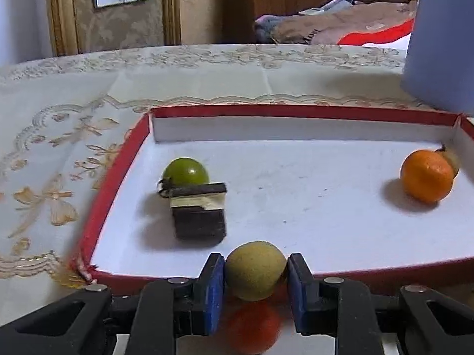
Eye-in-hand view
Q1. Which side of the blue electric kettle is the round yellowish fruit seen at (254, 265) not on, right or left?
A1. right

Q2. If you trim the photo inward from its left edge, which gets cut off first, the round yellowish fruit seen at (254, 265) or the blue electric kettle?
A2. the round yellowish fruit

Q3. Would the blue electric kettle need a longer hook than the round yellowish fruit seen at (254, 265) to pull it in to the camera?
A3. yes

